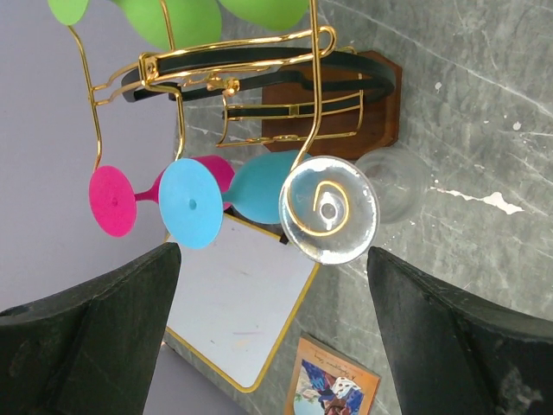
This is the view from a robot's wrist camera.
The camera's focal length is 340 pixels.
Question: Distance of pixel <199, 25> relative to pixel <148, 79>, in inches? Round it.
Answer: Around 7 in, point to point.

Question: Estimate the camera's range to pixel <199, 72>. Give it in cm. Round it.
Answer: Estimated at 23 cm.

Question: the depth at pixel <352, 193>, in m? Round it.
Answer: Close to 0.20 m.

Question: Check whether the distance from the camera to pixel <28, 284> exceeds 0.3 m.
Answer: yep

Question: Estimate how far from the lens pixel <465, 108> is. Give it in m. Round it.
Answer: It's roughly 0.38 m from the lens.

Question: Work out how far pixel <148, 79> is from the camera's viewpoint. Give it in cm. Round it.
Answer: Close to 25 cm.

